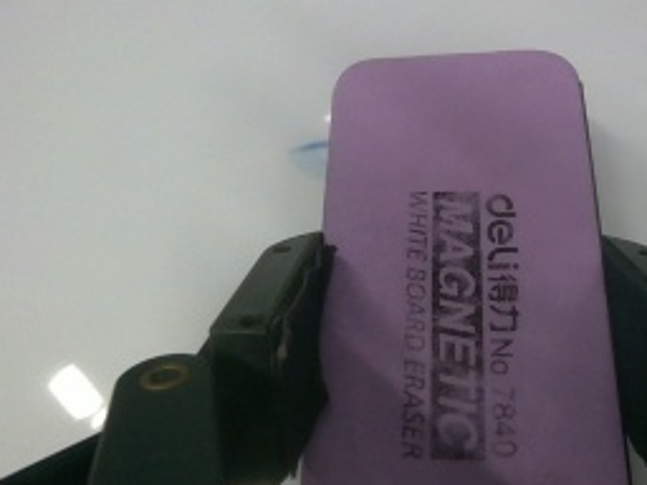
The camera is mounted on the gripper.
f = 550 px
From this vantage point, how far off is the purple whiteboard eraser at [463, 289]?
3.3 in
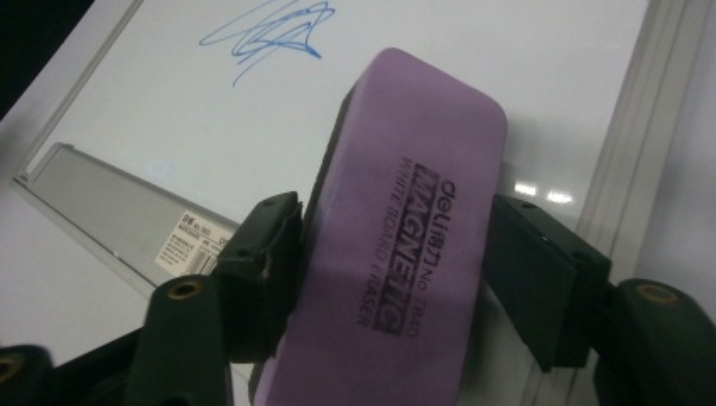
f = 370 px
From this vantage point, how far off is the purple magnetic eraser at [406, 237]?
3.6 in
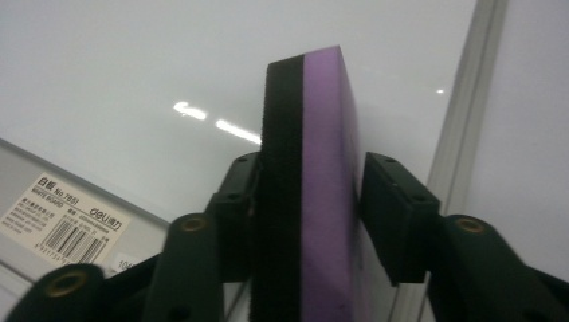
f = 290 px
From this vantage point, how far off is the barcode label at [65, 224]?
5.2 in
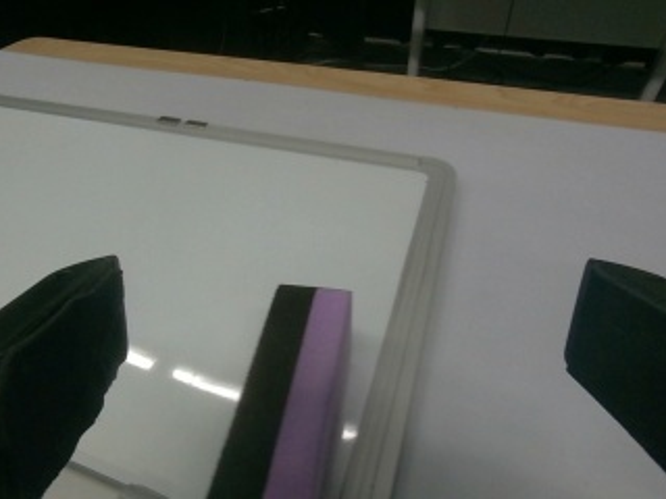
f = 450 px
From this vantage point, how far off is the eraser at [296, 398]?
5.4 in
